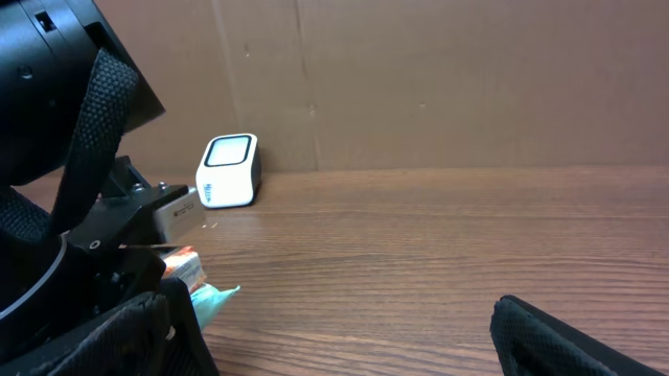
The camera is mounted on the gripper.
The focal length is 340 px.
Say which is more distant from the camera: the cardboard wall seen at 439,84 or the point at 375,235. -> Looks like the cardboard wall seen at 439,84.
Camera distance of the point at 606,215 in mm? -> I'd estimate 424 mm.
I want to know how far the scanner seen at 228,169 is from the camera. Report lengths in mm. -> Estimated at 532 mm.
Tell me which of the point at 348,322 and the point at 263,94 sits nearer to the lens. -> The point at 348,322 is closer.
